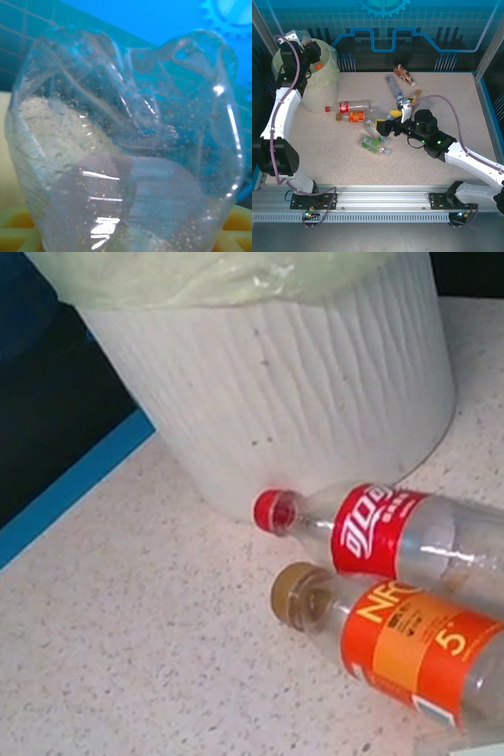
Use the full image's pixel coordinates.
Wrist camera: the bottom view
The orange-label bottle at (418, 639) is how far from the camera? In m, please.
about 0.362 m
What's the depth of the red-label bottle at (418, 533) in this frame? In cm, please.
about 41.8 cm
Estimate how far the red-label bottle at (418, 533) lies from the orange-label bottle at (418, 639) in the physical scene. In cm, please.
about 7.5 cm
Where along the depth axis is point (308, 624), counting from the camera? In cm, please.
about 42.7 cm
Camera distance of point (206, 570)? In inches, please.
about 21.7 in
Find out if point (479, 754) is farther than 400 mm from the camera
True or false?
false
